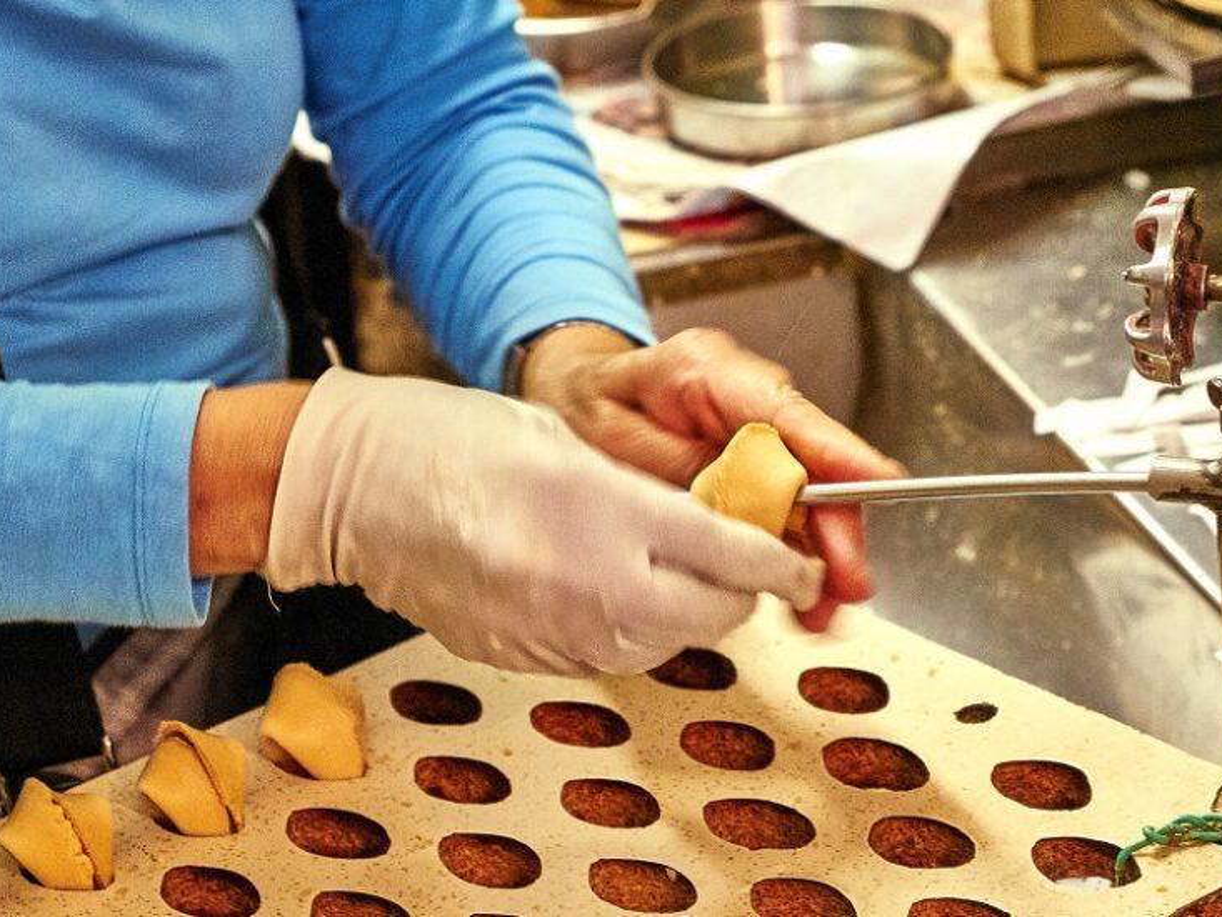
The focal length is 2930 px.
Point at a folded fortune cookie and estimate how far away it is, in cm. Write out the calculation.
Pixel: (314, 724)
Edges: (275, 676), (355, 777)
Size in the image = sqrt((355 - 275)^2 + (777 - 676)^2) = 129 px
True size: about 4.5 cm
Depth = focal length * true size / size in the image = 2930 * 4.5 / 129 = 102.2 cm
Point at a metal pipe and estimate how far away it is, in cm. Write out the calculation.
Pixel: (976, 489)
Edges: (801, 492), (1147, 477)
Size in the image = sqrt((1147 - 801)^2 + (492 - 477)^2) = 346 px
True size: about 11.0 cm
Depth = focal length * true size / size in the image = 2930 * 11.0 / 346 = 93.2 cm
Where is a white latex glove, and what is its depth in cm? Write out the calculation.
Pixel: (507, 534)
Edges: (285, 462), (807, 604)
Size in the image = sqrt((807 - 285)^2 + (604 - 462)^2) = 541 px
True size: about 17.3 cm
Depth = focal length * true size / size in the image = 2930 * 17.3 / 541 = 93.7 cm
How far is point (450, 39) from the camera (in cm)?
119.7
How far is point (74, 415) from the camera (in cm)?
93.5
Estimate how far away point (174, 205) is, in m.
1.091
